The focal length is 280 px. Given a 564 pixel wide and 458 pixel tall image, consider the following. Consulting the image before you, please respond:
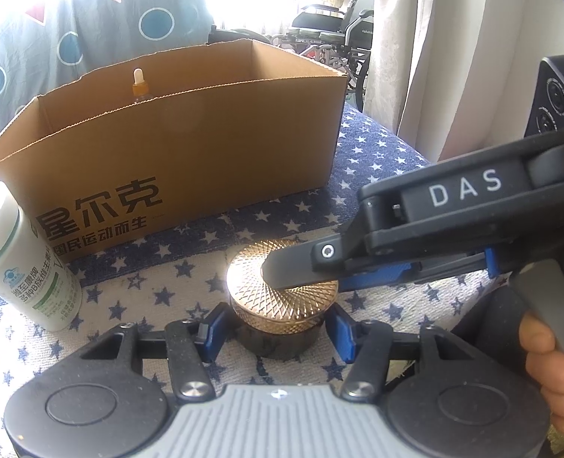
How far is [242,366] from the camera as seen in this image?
138mm

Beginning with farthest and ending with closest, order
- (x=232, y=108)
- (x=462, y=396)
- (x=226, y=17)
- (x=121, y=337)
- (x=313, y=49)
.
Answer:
(x=226, y=17) > (x=313, y=49) > (x=232, y=108) > (x=121, y=337) > (x=462, y=396)

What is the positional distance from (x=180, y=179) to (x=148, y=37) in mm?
1639

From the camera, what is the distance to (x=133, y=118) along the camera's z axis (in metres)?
0.14

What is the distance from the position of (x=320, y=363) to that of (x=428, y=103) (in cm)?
114.5

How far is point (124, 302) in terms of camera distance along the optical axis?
0.16 meters

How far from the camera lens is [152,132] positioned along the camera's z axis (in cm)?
15.5

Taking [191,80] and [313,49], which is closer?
[191,80]

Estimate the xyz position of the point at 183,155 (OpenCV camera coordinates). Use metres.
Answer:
(-0.066, -0.050, 0.175)

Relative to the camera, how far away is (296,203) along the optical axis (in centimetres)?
23.8

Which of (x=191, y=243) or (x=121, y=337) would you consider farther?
(x=191, y=243)

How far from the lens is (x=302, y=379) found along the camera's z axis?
133mm

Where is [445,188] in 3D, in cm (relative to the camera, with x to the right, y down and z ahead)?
(4.8, -1.2, 7.1)

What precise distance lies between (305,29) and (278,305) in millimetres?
1559

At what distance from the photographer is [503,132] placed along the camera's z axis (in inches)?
42.62

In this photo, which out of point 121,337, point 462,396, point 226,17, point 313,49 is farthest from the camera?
point 226,17

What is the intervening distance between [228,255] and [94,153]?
117 millimetres

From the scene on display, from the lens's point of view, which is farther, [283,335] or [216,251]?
[216,251]

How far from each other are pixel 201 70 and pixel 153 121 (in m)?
0.22

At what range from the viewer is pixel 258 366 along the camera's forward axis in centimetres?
13.8

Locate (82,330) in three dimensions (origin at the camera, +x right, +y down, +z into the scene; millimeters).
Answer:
(-136, 67, 145)

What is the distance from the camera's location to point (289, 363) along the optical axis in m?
0.14

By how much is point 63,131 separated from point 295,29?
1.56m
